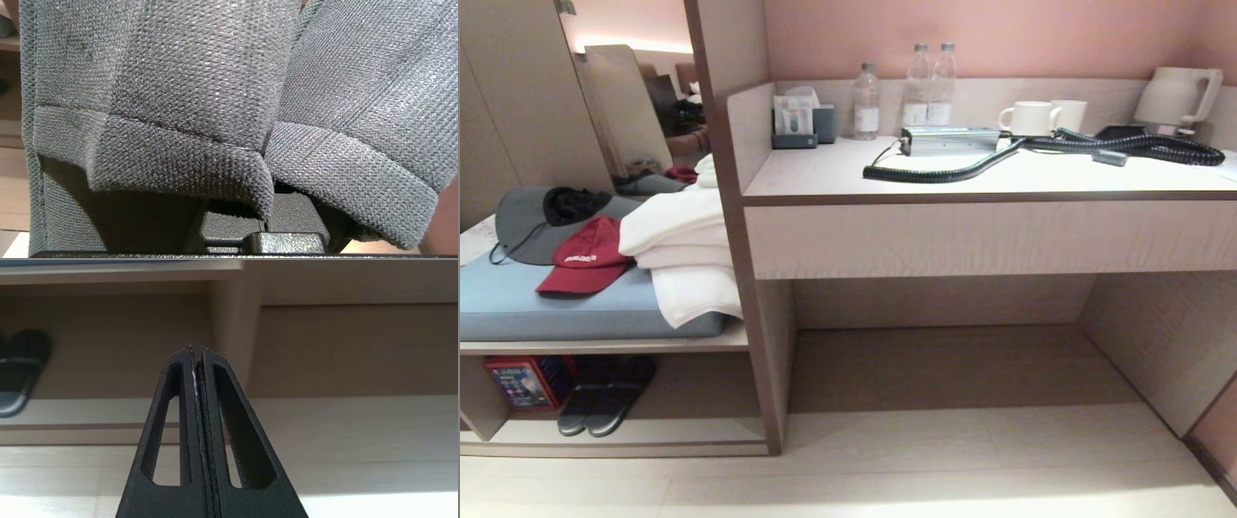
Prompt: how far is point (440, 356) from point (430, 391) in real life
Answer in cm.
Response: 15.2

Prompt: how far is point (265, 405) from point (331, 322) in real life
Answer in cm.
Response: 41.2

Prompt: how far is point (412, 452) from point (456, 310) in real life
Answer in cm.
Response: 61.3

Prompt: Of point (331, 322) and point (121, 367), which is a longer way from the camera?
Response: point (331, 322)

